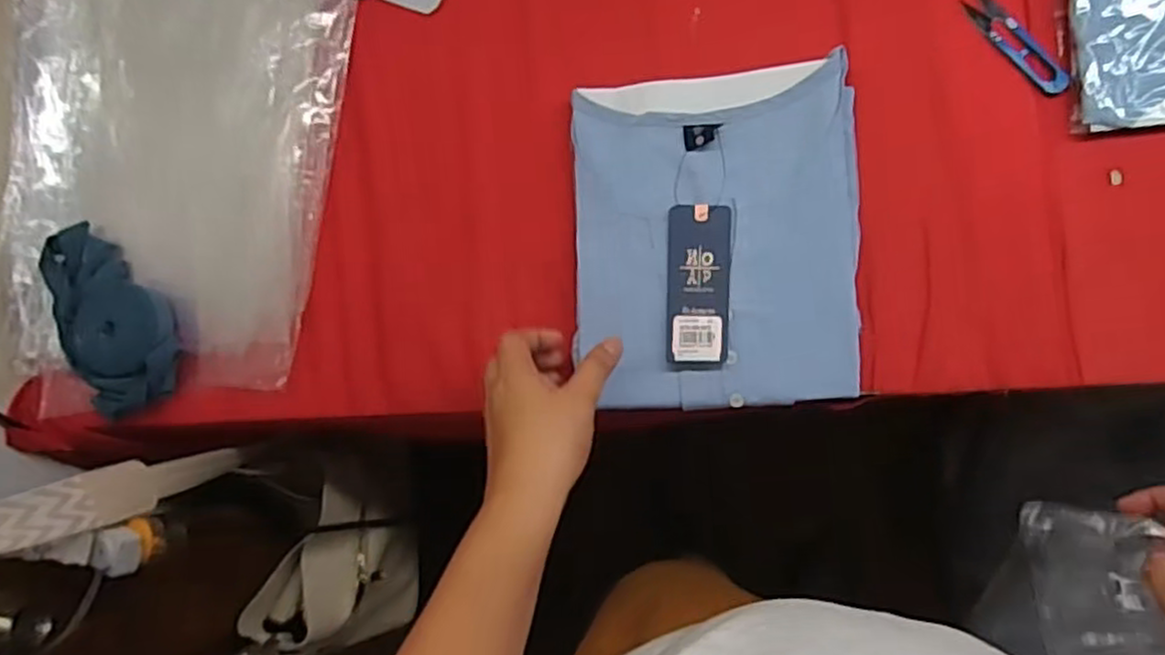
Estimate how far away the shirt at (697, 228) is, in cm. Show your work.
Opposite edges: (715, 77), (715, 410)
Real size ≈ 25.3 cm
Size in pixels = 410 - 77 = 333 px
Focal length ≈ 730 px
Distance = focal length × real size / size in pixels = 730 × 25.3 / 333 = 55.5 cm
